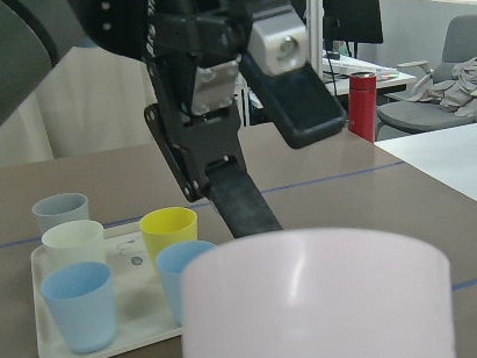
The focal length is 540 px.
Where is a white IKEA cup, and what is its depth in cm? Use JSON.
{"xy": [320, 351], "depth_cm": 12.1}
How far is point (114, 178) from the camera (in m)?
1.09
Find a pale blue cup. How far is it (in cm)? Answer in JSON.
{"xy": [82, 319], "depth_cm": 57.9}
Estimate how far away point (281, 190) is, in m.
1.00
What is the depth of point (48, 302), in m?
0.57
